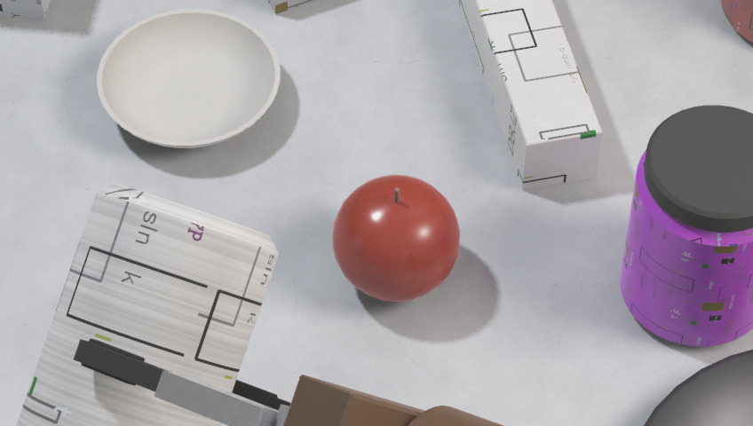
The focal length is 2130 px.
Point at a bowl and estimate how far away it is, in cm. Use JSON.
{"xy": [188, 78], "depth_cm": 125.6}
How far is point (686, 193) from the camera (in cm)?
106.2
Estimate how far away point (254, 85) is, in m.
1.25
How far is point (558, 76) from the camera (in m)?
1.21
